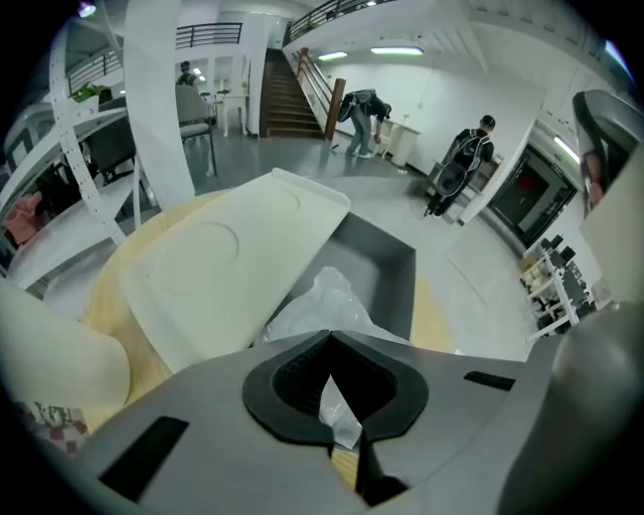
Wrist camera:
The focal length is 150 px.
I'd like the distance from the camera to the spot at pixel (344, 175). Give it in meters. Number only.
1.566
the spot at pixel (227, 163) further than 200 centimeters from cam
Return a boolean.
false
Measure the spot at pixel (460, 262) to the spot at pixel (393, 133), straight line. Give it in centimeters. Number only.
269.9
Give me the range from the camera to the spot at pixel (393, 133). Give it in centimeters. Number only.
238.5
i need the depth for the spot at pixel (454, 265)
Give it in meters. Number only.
1.454
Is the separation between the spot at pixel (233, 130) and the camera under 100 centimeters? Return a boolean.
false
